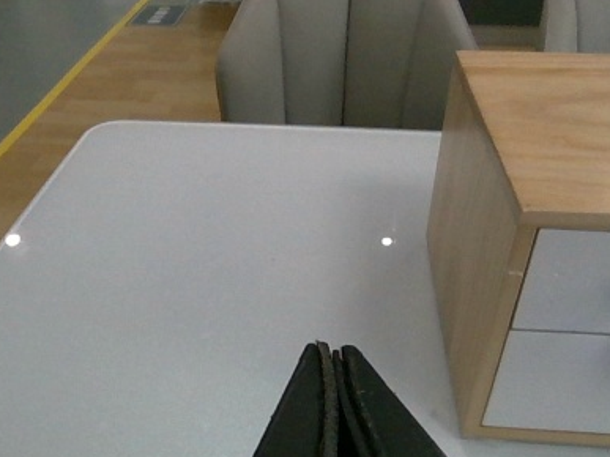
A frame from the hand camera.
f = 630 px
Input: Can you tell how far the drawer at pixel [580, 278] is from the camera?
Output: About 14.9 inches
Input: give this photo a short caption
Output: robot gripper over a tabletop
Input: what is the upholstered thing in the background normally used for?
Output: it's normally used for sitting on.
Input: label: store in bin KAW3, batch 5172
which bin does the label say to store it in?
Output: the label says it goes in bin KAW3.
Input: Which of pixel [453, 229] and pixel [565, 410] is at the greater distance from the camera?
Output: Pixel [453, 229]
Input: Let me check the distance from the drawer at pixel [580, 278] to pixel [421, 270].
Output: About 11.3 inches
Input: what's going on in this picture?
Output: a black gripper is pointed over a mostly empty white tabletop, with a small wooden cabinet on the right and grey upholstered seating behind the table.
